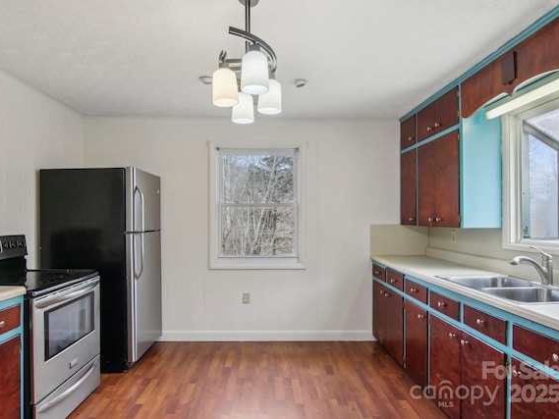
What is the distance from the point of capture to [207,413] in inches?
94.3

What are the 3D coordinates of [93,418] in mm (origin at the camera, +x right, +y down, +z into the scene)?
(-1198, 1349, 2323)

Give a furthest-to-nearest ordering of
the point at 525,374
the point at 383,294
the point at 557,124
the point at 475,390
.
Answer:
the point at 383,294, the point at 557,124, the point at 475,390, the point at 525,374

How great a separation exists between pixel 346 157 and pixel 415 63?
1.46 metres

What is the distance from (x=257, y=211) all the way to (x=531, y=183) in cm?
237

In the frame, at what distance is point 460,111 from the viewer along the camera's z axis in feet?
8.80

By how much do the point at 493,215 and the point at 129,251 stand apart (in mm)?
2824

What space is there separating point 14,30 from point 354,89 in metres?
2.30

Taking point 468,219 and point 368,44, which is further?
point 468,219

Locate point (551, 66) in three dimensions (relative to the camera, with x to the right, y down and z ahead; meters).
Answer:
(1.34, -0.71, 1.84)

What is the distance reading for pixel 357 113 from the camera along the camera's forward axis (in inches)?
144

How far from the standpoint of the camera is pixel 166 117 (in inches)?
147

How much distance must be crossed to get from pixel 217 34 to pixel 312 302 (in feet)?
8.94

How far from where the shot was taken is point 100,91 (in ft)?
9.71

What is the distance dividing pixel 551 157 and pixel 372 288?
1984 mm

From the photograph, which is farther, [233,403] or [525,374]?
[233,403]

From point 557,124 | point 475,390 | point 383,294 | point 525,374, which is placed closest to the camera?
point 525,374

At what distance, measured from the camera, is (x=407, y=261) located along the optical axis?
11.0 feet

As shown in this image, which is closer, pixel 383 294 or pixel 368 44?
pixel 368 44

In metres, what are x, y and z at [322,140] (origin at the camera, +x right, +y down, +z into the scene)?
(0.45, -0.72, 3.85)

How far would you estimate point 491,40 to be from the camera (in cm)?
214

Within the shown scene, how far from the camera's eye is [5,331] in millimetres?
1829

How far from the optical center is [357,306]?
3839 mm
